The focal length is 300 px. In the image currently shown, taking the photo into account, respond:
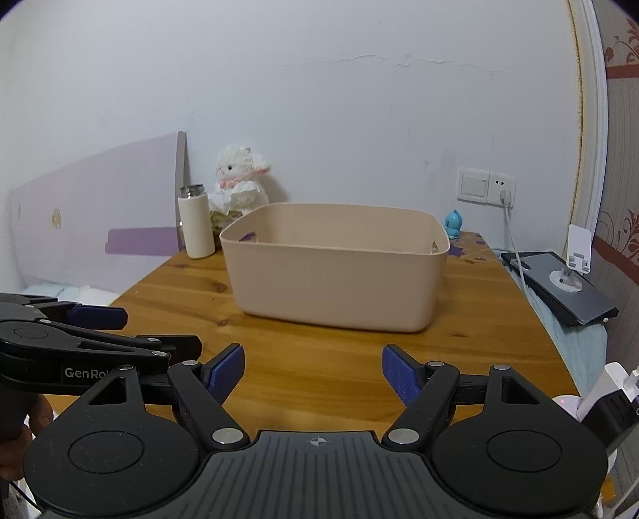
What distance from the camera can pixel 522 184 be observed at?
2.161 ft

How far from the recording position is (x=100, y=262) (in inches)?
36.38

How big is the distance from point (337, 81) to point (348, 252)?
22.77 inches

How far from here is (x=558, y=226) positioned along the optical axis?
2.226ft

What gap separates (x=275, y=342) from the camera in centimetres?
37.1

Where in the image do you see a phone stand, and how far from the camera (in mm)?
(559, 279), 559 mm

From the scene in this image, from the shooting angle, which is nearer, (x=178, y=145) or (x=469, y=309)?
(x=469, y=309)

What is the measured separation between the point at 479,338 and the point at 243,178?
0.638 metres

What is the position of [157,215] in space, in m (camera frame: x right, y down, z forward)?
(-0.502, -0.200, 0.812)

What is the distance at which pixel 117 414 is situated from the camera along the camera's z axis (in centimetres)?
5.6

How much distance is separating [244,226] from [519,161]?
0.730 meters

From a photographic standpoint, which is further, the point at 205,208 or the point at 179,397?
the point at 205,208

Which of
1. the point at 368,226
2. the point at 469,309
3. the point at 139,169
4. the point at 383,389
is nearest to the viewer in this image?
the point at 383,389

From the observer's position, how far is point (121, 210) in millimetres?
835

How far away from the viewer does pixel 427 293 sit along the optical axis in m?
0.335

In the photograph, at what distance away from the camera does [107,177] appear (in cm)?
81.1

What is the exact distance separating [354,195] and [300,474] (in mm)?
789

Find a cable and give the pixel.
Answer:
(507, 218)

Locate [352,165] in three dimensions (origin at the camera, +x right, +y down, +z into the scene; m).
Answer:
(0.086, -0.303, 0.745)
